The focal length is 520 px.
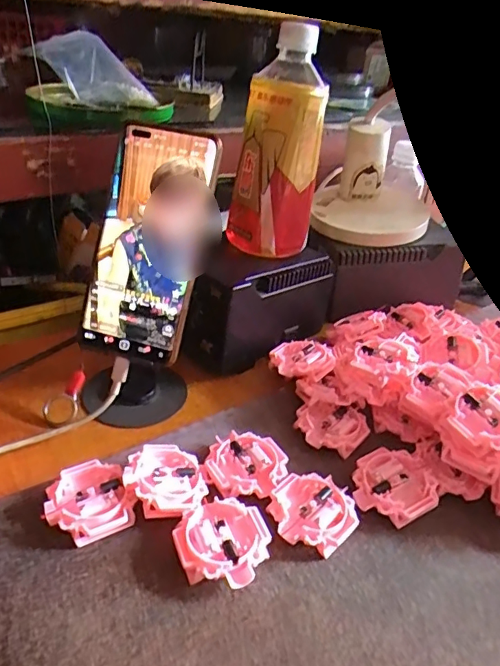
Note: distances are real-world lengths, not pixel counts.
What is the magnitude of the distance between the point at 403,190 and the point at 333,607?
50.2 cm

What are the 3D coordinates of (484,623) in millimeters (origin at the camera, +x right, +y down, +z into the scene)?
(128, 159, 282)

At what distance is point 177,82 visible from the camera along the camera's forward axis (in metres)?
0.57

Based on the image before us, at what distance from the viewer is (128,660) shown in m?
0.25

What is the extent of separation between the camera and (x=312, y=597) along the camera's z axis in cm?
28.5

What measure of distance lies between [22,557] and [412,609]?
8.58 inches

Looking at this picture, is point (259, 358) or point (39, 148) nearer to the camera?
point (39, 148)

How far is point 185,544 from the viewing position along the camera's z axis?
11.54 inches

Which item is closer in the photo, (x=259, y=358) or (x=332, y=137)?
(x=259, y=358)

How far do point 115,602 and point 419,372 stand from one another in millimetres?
260

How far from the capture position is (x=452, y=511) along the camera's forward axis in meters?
0.34

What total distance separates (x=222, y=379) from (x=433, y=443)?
7.01 inches

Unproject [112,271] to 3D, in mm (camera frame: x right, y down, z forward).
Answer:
(-99, -45, 373)

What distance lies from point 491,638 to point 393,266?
351 millimetres

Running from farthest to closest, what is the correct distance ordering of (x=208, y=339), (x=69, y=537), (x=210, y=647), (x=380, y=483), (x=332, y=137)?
(x=332, y=137)
(x=208, y=339)
(x=380, y=483)
(x=69, y=537)
(x=210, y=647)

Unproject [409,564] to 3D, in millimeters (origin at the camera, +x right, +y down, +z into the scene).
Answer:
(96, 139, 308)

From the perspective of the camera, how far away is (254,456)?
0.35 meters

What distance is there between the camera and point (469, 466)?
1.112 ft

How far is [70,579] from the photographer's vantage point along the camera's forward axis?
0.28 metres

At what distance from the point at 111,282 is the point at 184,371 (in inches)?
4.17

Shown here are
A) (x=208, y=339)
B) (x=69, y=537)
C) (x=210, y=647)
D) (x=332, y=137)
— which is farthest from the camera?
(x=332, y=137)

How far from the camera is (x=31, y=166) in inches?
16.34

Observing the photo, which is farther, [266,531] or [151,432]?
[151,432]
